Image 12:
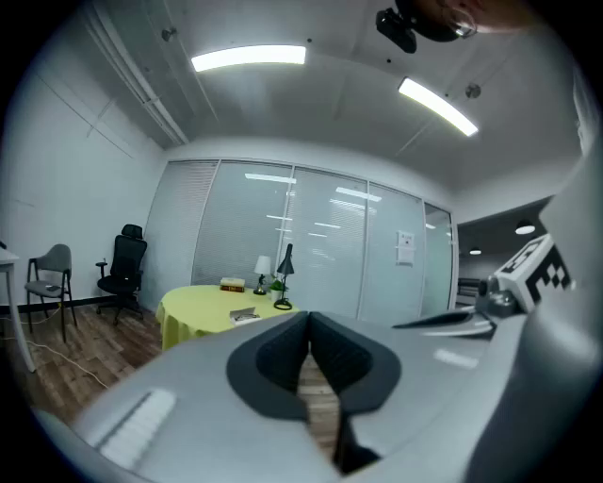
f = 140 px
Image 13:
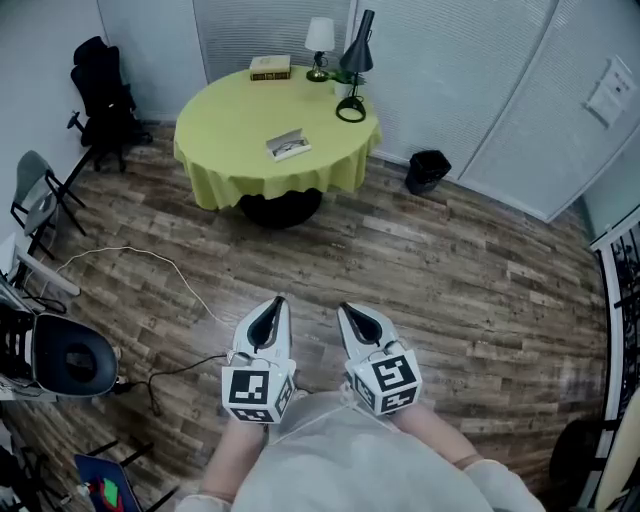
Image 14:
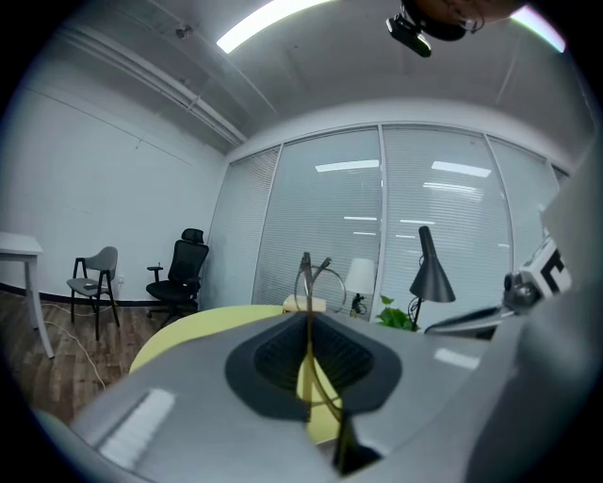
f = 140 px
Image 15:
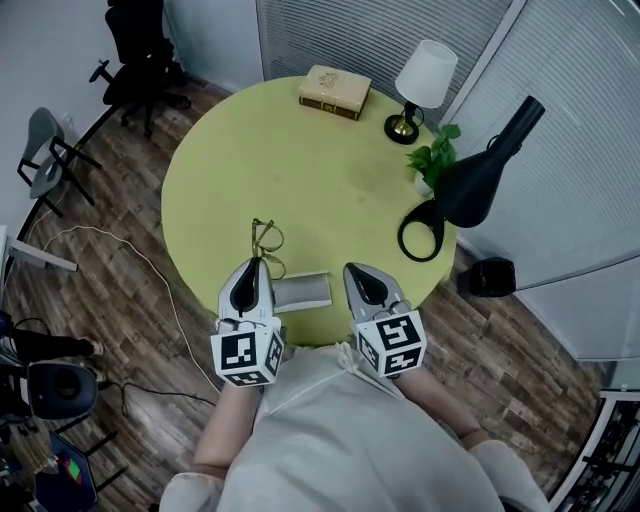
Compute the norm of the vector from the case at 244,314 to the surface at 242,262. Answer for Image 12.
~1.00 m.
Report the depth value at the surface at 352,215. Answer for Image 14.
~1.04 m.
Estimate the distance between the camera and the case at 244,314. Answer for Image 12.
~0.71 m.
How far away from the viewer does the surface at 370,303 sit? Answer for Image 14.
~0.86 m.
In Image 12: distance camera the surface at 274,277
~1.27 m.
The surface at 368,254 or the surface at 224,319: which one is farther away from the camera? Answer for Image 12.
The surface at 368,254.
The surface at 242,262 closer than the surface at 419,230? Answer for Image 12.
Yep.
